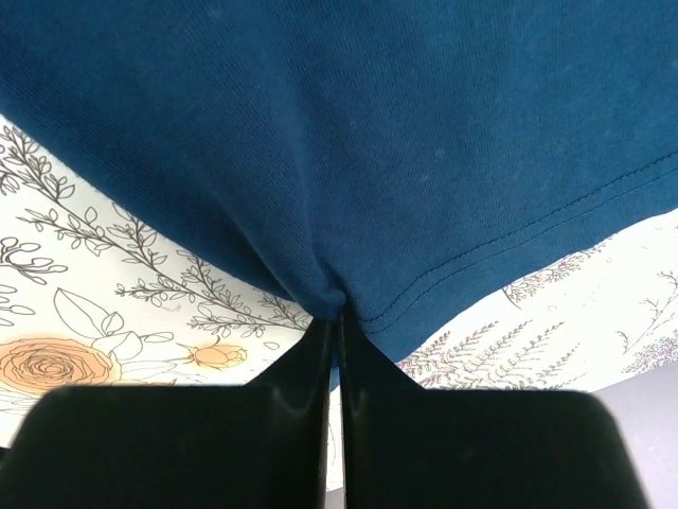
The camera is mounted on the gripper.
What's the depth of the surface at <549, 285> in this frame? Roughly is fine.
0.17 m
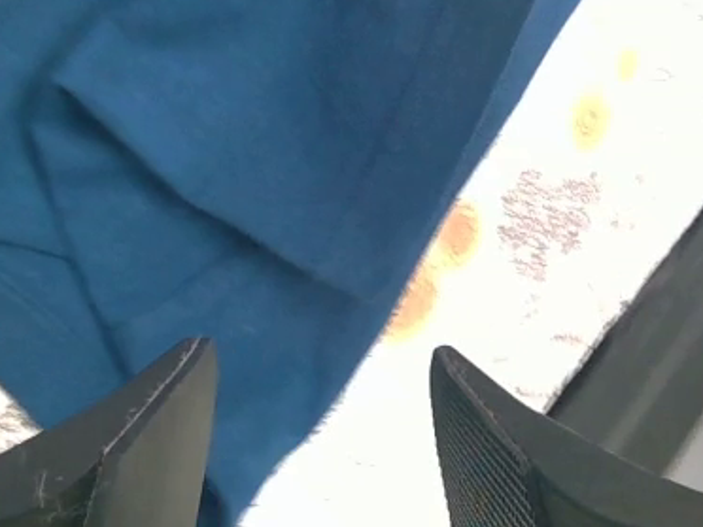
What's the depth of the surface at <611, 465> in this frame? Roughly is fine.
0.09 m
